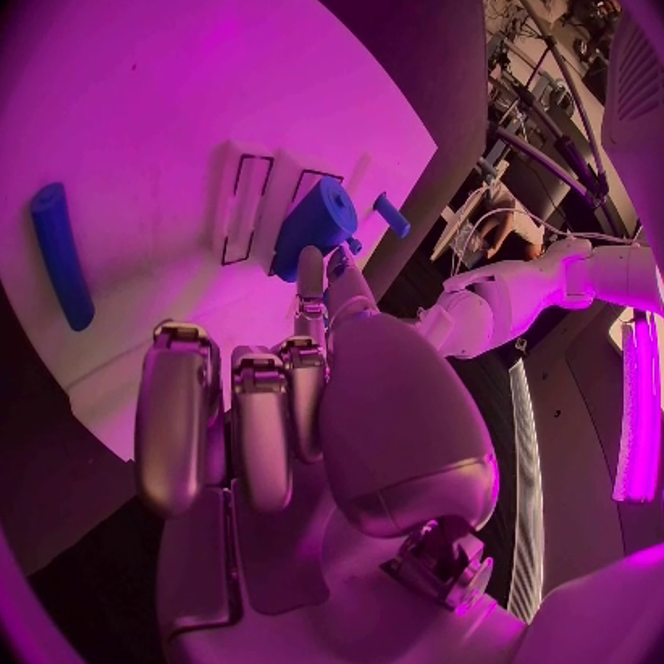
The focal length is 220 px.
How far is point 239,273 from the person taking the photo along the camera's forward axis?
149 millimetres

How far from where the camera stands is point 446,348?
0.302 meters

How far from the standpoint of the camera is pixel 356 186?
17.4cm

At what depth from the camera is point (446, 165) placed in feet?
1.047

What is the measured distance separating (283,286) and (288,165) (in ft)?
0.398

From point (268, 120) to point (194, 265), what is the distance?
77 mm

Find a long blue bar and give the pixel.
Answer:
[60, 254]

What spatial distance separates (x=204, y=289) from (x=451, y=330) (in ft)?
1.002

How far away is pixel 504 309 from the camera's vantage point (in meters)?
0.277

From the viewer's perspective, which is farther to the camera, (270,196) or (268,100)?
(270,196)

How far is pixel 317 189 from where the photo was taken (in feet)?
0.357

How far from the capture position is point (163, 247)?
0.088 metres

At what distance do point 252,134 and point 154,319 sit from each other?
0.336ft

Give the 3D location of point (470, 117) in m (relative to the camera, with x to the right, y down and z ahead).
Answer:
(0.223, -0.279, 0.240)

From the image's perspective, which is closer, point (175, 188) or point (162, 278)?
point (175, 188)

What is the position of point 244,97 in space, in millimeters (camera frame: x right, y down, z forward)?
(-38, -80, 68)

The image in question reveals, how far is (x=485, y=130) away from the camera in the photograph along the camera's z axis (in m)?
0.328

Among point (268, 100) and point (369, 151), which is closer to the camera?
point (268, 100)
